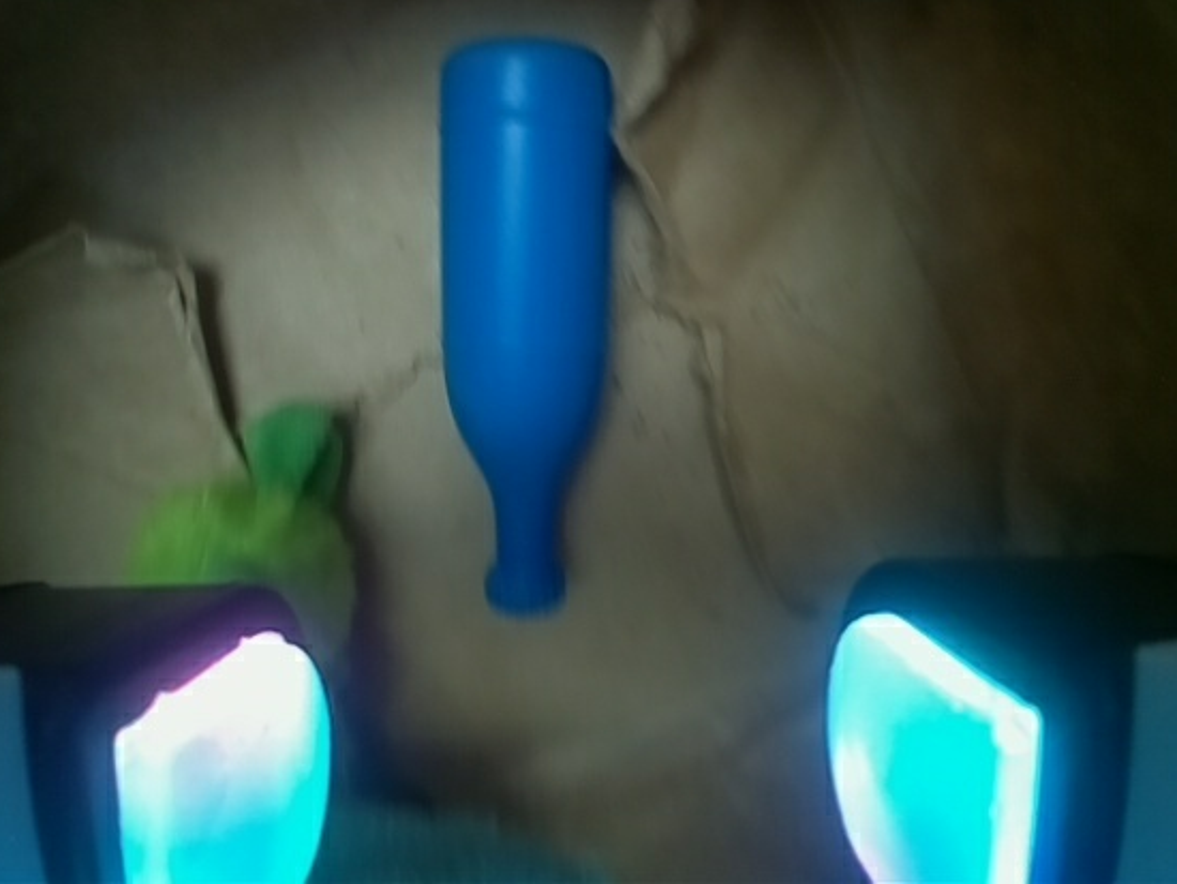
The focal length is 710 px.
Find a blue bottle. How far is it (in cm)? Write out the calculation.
Location: (527, 285)
Edges: (528, 39), (528, 615)
Size in pixels = 615 - 39 = 576 px
Actual size ≈ 11.3 cm
Depth = focal length * actual size / size in pixels = 710 * 11.3 / 576 = 13.9 cm
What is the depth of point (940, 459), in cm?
15.8
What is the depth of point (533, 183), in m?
0.131
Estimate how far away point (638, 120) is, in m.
0.135
